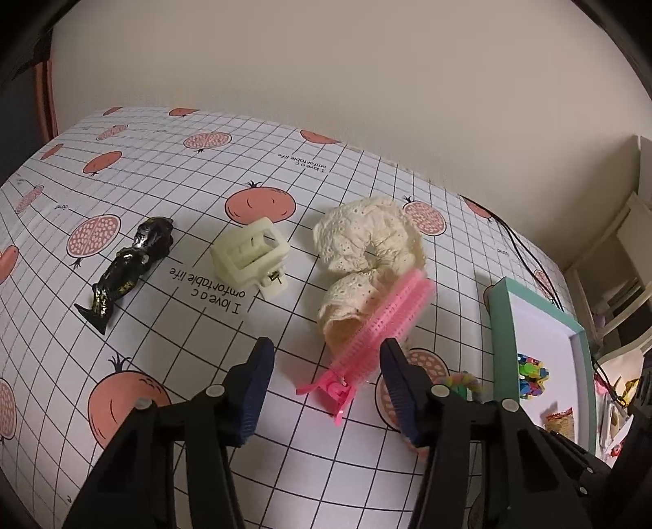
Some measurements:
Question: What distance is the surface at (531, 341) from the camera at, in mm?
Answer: 217 millimeters

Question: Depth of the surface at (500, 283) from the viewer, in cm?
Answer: 22.2 centimeters

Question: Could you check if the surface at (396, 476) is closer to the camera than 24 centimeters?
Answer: yes

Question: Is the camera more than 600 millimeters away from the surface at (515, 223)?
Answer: no

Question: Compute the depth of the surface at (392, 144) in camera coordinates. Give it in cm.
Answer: 37.6 centimeters

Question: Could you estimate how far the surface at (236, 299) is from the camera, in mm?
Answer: 174 millimeters

